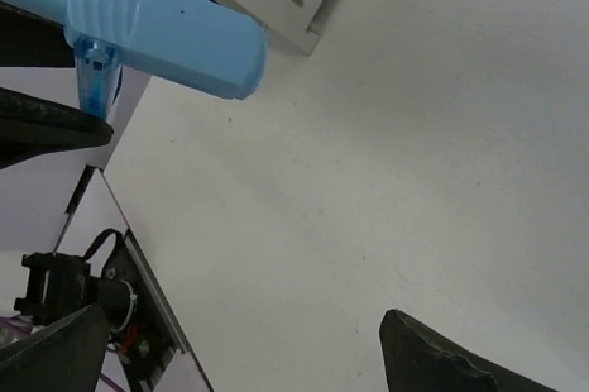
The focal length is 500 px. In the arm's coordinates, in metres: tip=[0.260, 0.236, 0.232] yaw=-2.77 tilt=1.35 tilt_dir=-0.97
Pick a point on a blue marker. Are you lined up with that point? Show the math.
Blue marker: pixel (121, 17)
Spot straight below the gripper: (514, 385)
Offset right in the image ≈ 0.026 m (measured parallel to the ground, though from here the point appears left of the landing spot)
Offset up in the image ≈ 0.053 m
Image right, in the arm's axes = (cos(yaw), sin(yaw)) = (cos(-2.77), sin(-2.77)) = (-0.932, -0.363)
Image up, in the arm's axes = (-sin(yaw), cos(yaw)) = (0.363, -0.932)
Move = offset right · image right + offset up · image up = 0.026 · (-0.932, -0.363) + 0.053 · (0.363, -0.932) = (-0.005, -0.059) m
Target = tip + move = (0.260, 0.236) + (-0.005, -0.059) = (0.255, 0.177) m
Length of the move = √((-0.005)² + (-0.059)²) = 0.059 m
Lined up (within 0.02 m)? 0.059 ≥ 0.02, so no
